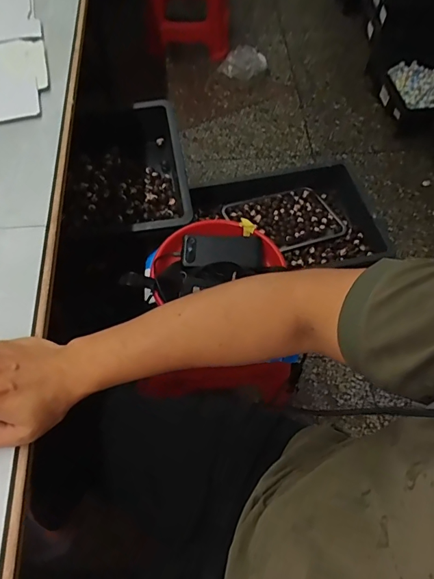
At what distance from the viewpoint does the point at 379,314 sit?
1.131 ft

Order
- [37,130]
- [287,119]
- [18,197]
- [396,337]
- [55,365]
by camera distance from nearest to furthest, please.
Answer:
[396,337] → [55,365] → [18,197] → [37,130] → [287,119]

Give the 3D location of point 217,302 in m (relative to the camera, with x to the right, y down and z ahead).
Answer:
(0.000, 0.012, 0.413)

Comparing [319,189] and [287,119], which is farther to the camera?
[287,119]

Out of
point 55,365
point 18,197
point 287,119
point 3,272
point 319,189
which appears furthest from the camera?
point 287,119

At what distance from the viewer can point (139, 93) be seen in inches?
62.10

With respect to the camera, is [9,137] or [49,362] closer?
[49,362]

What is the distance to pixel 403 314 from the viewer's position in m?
0.331

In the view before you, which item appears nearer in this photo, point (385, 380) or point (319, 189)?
point (385, 380)

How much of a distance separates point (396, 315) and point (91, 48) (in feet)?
5.017

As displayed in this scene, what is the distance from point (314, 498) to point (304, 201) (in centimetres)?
111.0

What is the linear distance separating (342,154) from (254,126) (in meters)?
0.345

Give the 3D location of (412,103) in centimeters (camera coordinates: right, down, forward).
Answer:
(71.6, -68.2, 161.5)

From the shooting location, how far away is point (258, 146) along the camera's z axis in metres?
1.601

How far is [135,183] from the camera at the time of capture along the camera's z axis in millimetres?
1072

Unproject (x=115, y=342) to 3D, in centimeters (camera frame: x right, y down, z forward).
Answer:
(-10.1, 5.3, 42.4)

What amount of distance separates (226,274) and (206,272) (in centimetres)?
3.7

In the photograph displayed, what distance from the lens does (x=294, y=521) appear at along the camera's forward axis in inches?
16.02

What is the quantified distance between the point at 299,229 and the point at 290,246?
0.076m

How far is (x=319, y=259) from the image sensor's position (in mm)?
1295

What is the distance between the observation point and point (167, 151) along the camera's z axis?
1.149 meters

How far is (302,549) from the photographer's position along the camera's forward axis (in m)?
0.371

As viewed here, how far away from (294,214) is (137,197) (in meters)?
0.542
